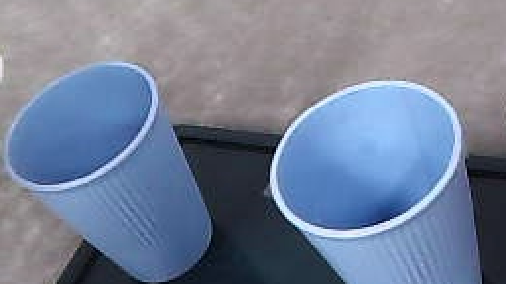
The blue cup seen at 91,144, length end to end?
A) 76 mm B) 119 mm C) 287 mm D) 185 mm
B
The blue cup seen at 91,144 — how wide is it in reality?
A) 339 mm B) 155 mm C) 71 mm
C
